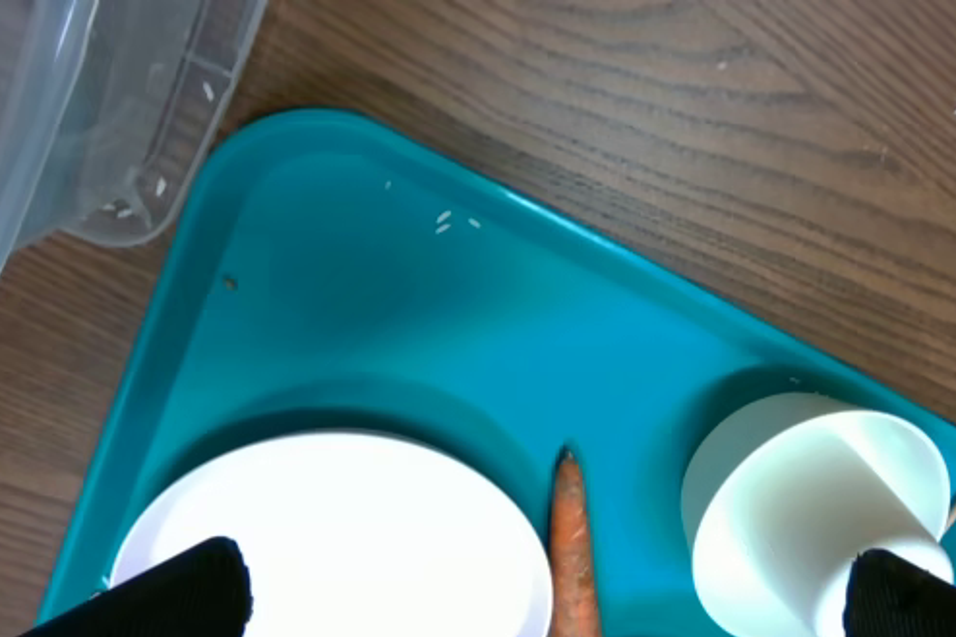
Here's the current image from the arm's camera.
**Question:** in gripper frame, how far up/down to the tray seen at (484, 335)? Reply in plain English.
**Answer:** Move 38 millimetres down.

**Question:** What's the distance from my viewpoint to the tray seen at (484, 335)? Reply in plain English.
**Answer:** Its depth is about 261 millimetres.

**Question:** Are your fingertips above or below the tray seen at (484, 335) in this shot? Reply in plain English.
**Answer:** In the shot, the fingertips are below the tray seen at (484, 335).

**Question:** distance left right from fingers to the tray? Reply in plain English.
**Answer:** Best guess: 26 millimetres to the left.

